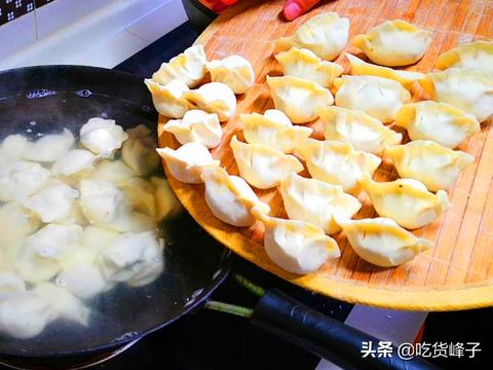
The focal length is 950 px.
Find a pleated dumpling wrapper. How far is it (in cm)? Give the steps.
Location: (383, 241)
Edges: (338, 222), (432, 247)
Size in the image = √((432 - 338)² + (247 - 222)²) = 97 px
Physical size ≈ 7.3 cm
Depth = focal length · physical size / size in the image = 950 · 7.3 / 97 = 71.5 cm
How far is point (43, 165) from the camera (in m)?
0.886
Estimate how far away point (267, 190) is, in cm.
78.3
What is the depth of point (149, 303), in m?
0.773
